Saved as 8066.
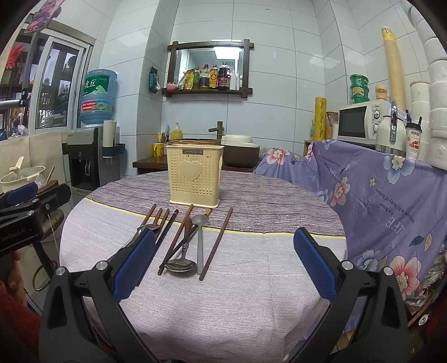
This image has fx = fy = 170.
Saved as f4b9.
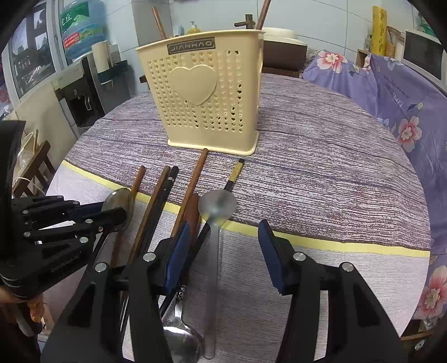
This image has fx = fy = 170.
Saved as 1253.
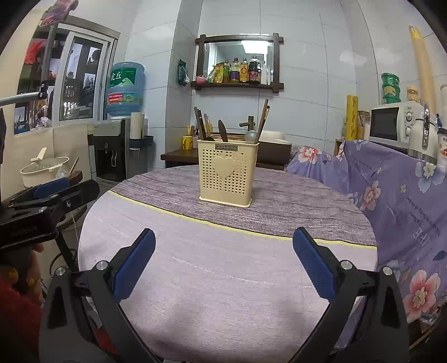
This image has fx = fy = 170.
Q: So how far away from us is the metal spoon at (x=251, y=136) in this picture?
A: Maybe 42.4 cm.
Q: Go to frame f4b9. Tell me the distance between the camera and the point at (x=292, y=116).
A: 28.6 cm, roughly.
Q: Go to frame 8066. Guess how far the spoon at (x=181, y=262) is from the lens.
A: Approximately 23.0 cm.
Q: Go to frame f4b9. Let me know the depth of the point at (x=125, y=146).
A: 26.9 cm or so.
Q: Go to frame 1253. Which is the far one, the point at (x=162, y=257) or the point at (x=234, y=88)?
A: Farther: the point at (x=234, y=88)
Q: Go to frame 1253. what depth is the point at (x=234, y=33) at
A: Depth: 114.1 cm.
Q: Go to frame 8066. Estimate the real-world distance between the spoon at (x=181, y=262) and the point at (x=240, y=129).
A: roughly 131.6 cm
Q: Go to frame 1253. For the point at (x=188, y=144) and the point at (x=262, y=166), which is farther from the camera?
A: The point at (x=188, y=144), by depth.
